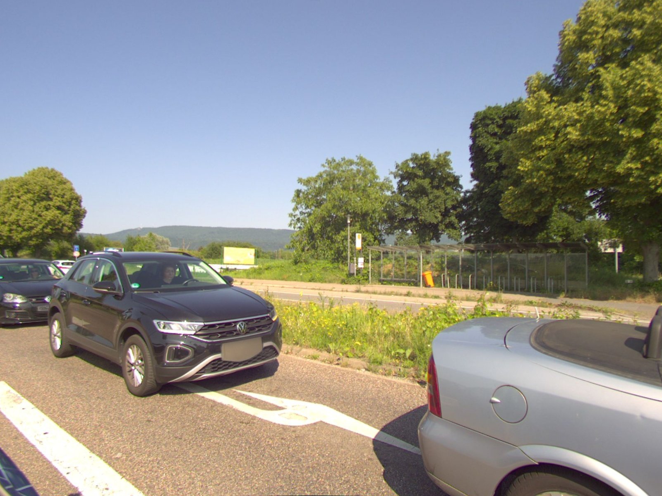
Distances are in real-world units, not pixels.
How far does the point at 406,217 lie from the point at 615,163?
17.0m

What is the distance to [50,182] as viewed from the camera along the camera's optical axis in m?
70.1

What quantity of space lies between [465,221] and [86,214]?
66805mm

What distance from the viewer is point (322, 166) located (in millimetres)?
36769

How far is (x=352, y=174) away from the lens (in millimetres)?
34841

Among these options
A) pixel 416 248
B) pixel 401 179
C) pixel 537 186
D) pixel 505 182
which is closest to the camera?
pixel 537 186

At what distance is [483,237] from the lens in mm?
39186

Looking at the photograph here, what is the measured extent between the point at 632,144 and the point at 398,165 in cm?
1746

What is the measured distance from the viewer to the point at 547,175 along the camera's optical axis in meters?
19.2

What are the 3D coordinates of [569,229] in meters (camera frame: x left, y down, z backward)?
(-18.90, -1.42, -33.39)

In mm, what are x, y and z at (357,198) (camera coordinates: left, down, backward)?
(-2170, -3899, -33683)

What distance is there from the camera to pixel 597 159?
55.7 ft

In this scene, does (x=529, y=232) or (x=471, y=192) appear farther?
(x=471, y=192)

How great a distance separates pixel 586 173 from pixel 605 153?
3.51ft

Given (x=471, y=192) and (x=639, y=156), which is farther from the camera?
(x=471, y=192)

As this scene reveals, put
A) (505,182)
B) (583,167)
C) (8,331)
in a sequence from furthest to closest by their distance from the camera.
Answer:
(505,182) → (583,167) → (8,331)

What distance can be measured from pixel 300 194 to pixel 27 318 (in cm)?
3014

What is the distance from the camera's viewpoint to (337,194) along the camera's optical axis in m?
33.9

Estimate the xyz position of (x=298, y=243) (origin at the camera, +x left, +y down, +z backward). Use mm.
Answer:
(2992, -433, -38346)

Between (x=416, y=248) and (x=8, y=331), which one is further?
(x=416, y=248)

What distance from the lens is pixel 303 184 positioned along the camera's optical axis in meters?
37.4

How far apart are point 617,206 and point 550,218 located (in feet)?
29.2

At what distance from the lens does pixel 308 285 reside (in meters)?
28.4
